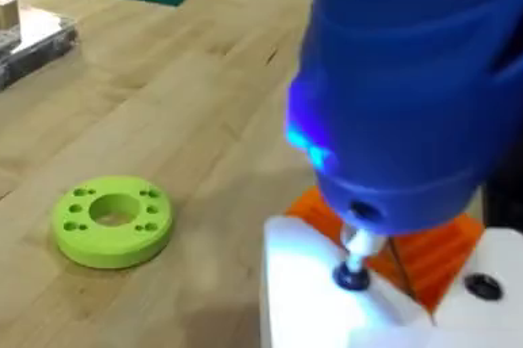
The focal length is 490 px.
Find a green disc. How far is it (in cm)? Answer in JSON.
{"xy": [114, 213], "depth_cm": 39.5}
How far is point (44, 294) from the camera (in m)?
0.334
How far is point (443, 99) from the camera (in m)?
0.099
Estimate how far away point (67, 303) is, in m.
0.329
